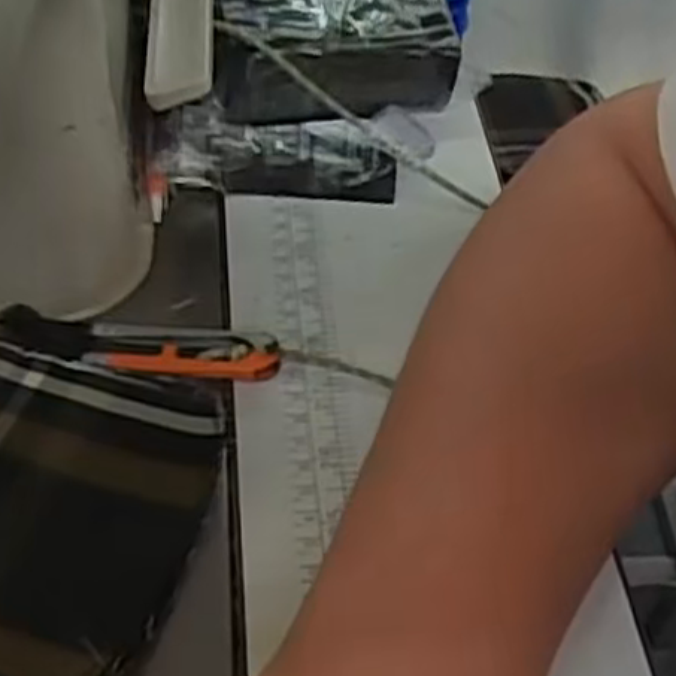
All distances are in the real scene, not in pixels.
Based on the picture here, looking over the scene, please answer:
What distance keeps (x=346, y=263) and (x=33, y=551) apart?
0.527ft

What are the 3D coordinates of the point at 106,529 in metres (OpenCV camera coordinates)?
(-0.072, 0.059, 0.326)

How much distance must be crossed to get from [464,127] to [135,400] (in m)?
0.196

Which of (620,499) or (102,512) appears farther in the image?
(102,512)

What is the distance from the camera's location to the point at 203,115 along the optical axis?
0.414 m

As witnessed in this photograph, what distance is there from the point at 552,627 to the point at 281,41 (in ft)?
0.786

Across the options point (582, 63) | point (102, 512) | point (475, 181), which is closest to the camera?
point (102, 512)

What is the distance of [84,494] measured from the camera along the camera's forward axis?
0.336m

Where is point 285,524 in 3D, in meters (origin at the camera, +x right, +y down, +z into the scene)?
(-0.017, 0.060, 0.335)

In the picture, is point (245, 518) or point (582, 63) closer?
point (245, 518)

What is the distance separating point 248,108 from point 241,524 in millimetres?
168

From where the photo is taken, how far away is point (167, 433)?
347mm

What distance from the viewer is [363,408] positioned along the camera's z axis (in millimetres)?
363

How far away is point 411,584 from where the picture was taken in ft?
0.828

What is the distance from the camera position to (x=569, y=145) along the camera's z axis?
13.51 inches

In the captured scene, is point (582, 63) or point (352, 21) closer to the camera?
point (352, 21)

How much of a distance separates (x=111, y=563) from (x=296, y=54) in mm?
198

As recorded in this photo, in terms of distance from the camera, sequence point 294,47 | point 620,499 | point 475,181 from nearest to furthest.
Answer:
point 620,499, point 294,47, point 475,181

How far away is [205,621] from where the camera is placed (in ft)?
1.012

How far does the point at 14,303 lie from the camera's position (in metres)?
0.380

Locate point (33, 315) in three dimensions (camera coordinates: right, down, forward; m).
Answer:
(-0.111, -0.008, 0.384)

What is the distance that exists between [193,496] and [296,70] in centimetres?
16.6

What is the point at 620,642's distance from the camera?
0.300 meters
